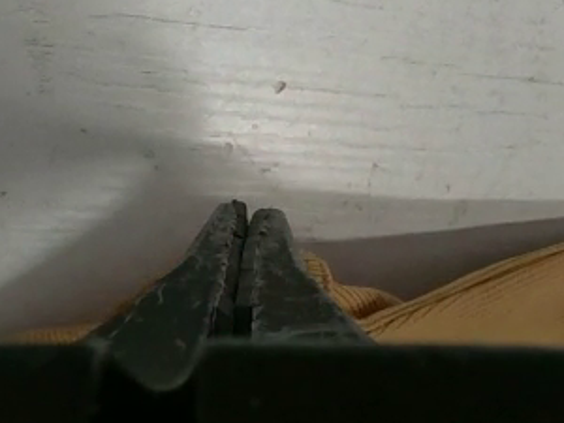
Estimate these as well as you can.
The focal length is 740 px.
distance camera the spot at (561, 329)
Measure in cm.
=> 24.5
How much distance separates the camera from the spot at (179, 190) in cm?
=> 17.6
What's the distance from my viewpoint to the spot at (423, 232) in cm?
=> 20.9
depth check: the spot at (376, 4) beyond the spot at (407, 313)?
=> no
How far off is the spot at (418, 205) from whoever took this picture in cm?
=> 20.4
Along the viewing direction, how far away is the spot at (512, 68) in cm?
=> 19.4
